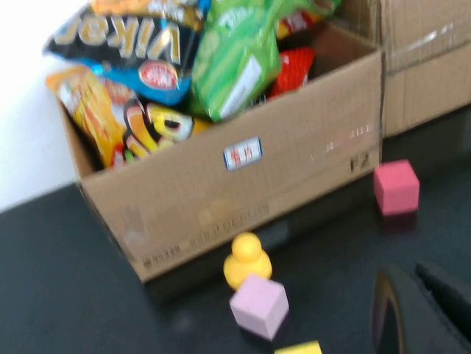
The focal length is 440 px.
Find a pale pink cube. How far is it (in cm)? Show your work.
Position in the image: (259, 304)
Edges: (247, 330), (271, 280)
Span in pixels = √((271 - 247)² + (330 - 280)²) = 55 px
Real span ≈ 5.0 cm
Depth = focal length · real span / span in pixels = 440 · 5.0 / 55 = 40.0 cm
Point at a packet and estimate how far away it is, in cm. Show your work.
Position in the image: (140, 43)
Edges: (67, 22), (195, 54)
Span in pixels = √((195 - 67)² + (54 - 22)²) = 132 px
Real span ≈ 12.6 cm
Depth = focal length · real span / span in pixels = 440 · 12.6 / 132 = 42.0 cm
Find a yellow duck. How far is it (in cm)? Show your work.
Position in the image: (249, 259)
Edges: (223, 267), (265, 252)
Span in pixels = √((265 - 223)² + (267 - 252)²) = 45 px
Real span ≈ 4.5 cm
Depth = focal length · real span / span in pixels = 440 · 4.5 / 45 = 44.0 cm
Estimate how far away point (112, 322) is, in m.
0.451
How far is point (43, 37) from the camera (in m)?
0.518
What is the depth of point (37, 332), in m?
0.462
